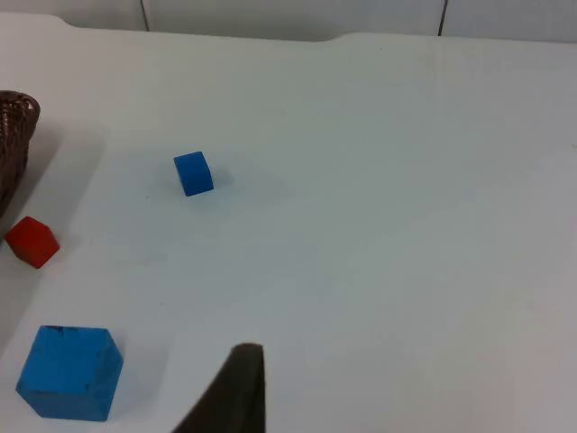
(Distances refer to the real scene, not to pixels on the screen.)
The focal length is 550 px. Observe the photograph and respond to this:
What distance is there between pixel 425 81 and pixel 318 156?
18.2 centimetres

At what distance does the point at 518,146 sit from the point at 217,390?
55.7 centimetres

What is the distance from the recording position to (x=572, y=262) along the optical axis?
0.478 metres

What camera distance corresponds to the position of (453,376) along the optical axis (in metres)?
0.412

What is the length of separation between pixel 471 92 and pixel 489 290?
278 mm

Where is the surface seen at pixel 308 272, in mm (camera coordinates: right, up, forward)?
(19, -35, 478)

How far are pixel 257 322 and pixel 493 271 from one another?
0.206 metres

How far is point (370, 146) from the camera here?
582 mm

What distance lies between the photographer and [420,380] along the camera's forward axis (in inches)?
16.19

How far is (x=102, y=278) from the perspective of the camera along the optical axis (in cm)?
48.0

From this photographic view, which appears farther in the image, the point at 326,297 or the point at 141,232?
the point at 141,232

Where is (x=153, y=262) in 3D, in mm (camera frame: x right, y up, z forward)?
(-119, -27, 490)

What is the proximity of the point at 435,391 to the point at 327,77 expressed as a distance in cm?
40.5

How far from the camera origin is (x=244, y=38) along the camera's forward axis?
2.379 feet

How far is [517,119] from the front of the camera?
605mm

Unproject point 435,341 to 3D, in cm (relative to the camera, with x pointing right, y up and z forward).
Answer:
(11.6, -8.5, 43.2)

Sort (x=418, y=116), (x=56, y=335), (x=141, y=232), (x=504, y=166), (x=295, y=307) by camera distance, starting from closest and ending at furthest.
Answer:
1. (x=56, y=335)
2. (x=295, y=307)
3. (x=141, y=232)
4. (x=504, y=166)
5. (x=418, y=116)

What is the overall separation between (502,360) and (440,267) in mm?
93

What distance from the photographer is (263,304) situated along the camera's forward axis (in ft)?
1.503

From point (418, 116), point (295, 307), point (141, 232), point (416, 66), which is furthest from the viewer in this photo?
point (416, 66)

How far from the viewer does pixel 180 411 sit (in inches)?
15.80

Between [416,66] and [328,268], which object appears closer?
[328,268]

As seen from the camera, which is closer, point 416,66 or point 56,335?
point 56,335
